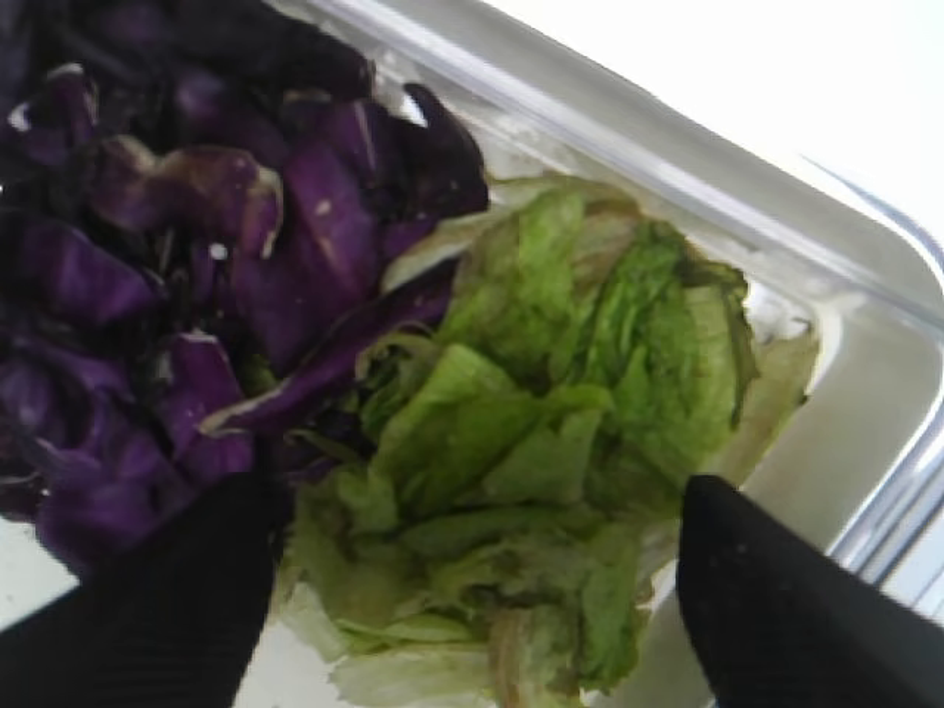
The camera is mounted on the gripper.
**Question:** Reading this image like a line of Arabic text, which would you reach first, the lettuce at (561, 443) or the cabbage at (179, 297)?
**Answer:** the lettuce

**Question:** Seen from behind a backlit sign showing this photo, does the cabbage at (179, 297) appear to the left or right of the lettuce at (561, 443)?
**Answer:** right

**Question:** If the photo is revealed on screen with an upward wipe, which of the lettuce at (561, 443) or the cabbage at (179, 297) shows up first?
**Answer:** the lettuce

